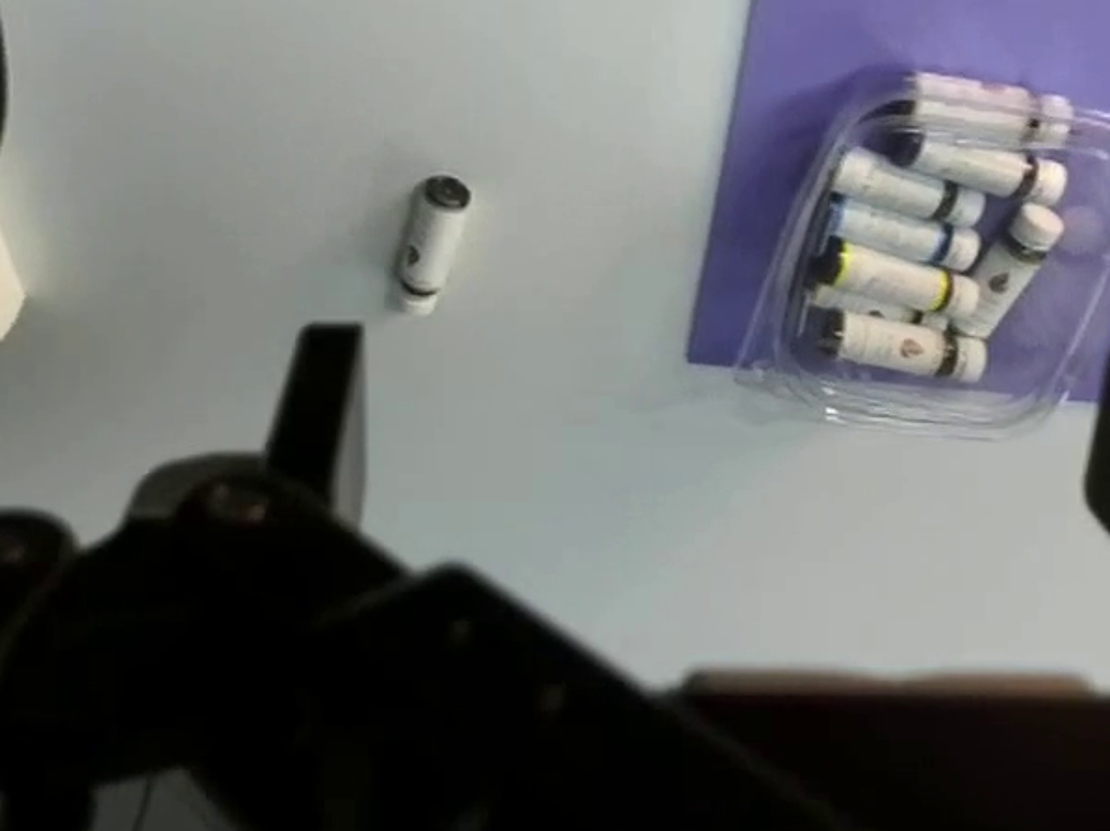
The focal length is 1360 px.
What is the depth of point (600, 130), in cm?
67.5
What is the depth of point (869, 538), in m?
0.831
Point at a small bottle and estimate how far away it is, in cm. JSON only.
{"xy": [1014, 255], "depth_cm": 67.2}
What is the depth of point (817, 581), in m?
0.858
